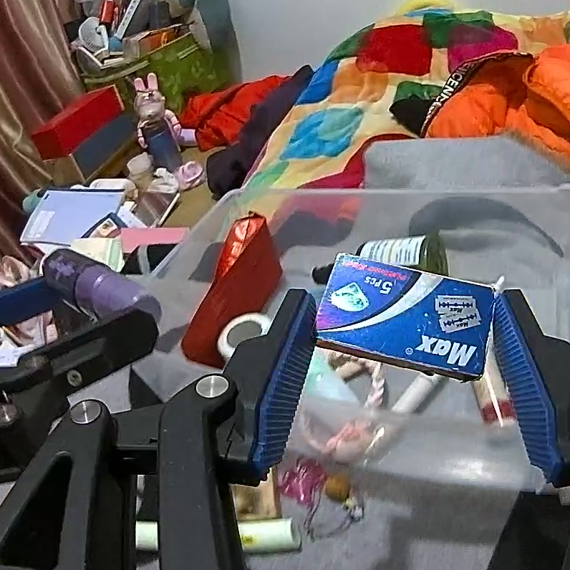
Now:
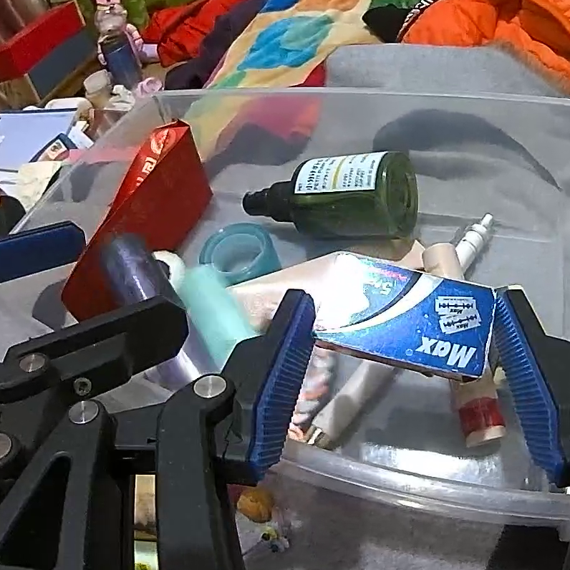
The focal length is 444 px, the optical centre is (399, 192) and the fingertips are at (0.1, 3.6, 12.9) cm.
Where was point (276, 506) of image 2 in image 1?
[352, 488]
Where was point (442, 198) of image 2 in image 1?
[468, 266]
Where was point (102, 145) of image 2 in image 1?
[183, 230]
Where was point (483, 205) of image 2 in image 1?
[499, 269]
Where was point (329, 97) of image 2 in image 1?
[370, 194]
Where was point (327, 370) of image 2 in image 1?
[387, 391]
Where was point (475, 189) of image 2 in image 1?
[492, 258]
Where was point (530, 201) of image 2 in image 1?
[535, 263]
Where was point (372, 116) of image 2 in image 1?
[407, 205]
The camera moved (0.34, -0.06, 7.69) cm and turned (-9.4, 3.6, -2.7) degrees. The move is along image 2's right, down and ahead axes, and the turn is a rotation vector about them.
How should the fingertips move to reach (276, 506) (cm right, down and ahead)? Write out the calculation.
Same point in image 1: (352, 488)
Lens distortion: large, but it mostly cancels out here
Without the rotation = (352, 488) rotated by (9.4, -3.6, 2.7) degrees = (318, 392)
Disparity in y = 392 − 506 = -114 px
Pixels from centre = 392 − 192 = 200 px
Depth = (focal length × move down − pixels from centre × move ahead) / disparity = (444 × (-0.06) − 200 × 7.69) / (-114) = (-26.64 − 1538) / (-114) = -1564.64 / (-114) = 13.7 cm
Right of the camera ≈ -4.9 cm
Down from the camera ≈ 12.3 cm
Offset = (right, down, depth) − fingertips = (-4.9, 12.3, 13.7) − (0.1, 3.6, 12.9) = (-5.0, 8.7, 0.8) cm
Is that point where the fingertips would close? no
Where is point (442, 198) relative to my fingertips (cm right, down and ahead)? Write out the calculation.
Same point in image 1: (468, 266)
Lens distortion: small
Without the rotation = (468, 266) rotated by (9.4, -3.6, 2.7) degrees = (437, 195)
Disparity in x = 437 − 442 = -5 px, too small to triangulate
Estimated depth ≈ 22.9 cm
Right of the camera = (x − centre x) × depth / focal length = (442 − 399) × 22.9 / 444 = 2.2 cm
Down from the camera = (y − centre y) × depth / focal length = (198 − 192) × 22.9 / 444 = 0.3 cm
Offset = (right, down, depth) − fingertips = (2.2, 0.3, 22.9) − (0.1, 3.6, 12.9) = (2.1, -3.3, 10.0) cm
Is that point where the fingertips would close? no
